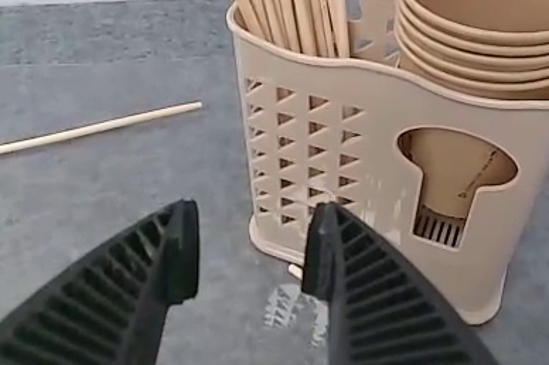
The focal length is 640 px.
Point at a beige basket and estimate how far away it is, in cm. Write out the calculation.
Location: (328, 120)
Opposite edges: (239, 81), (537, 189)
Size in the image = sqrt((537 - 239)^2 + (189 - 81)^2) = 317 px
Physical size: about 13.4 cm
Distance = focal length * physical size / size in the image = 640 * 13.4 / 317 = 27.1 cm
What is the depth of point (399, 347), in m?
0.09
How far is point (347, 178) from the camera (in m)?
0.31
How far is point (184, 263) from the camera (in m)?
0.11
